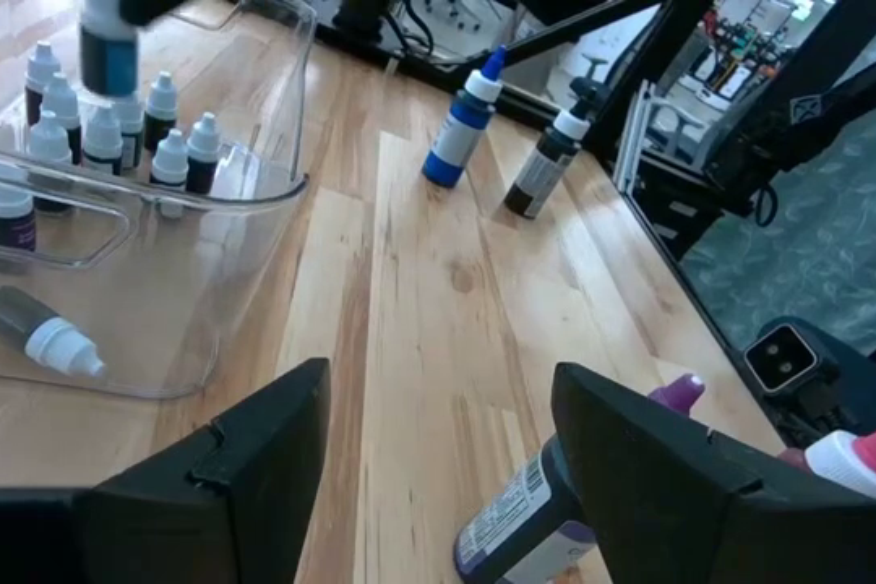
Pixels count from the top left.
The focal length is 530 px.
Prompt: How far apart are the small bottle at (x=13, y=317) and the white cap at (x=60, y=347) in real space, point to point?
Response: 2.0 centimeters

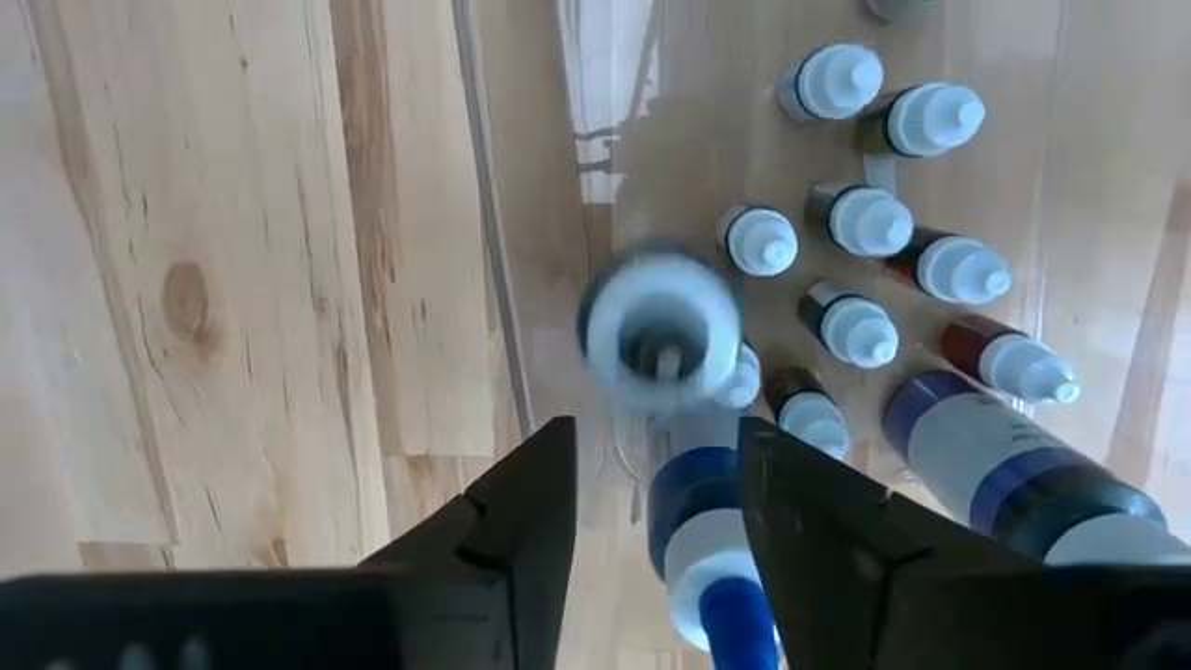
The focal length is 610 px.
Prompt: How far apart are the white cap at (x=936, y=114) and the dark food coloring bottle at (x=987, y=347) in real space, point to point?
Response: 7.2 centimeters

